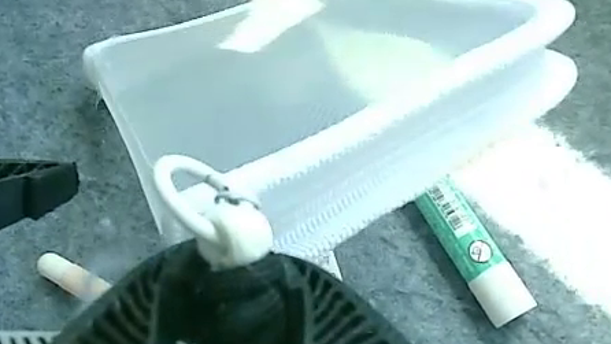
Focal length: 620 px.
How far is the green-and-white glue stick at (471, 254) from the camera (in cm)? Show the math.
Actual span ≈ 1.9 cm
Edge pixels: (455, 265), (493, 240)
Span in the image = √((493 - 455)² + (265 - 240)²) = 45 px
Distance = focal length × actual span / span in the image = 620 × 1.9 / 45 = 26.2 cm
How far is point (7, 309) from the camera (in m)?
0.282
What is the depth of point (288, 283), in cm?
11.3
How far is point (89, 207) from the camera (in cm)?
30.2
